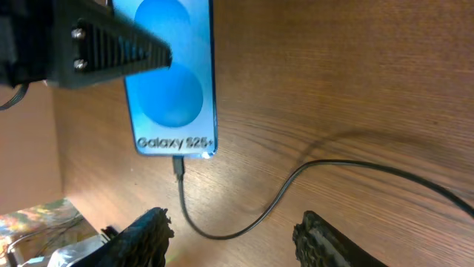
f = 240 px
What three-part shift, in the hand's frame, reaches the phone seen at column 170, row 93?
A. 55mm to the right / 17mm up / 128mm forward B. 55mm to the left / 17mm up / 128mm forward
B
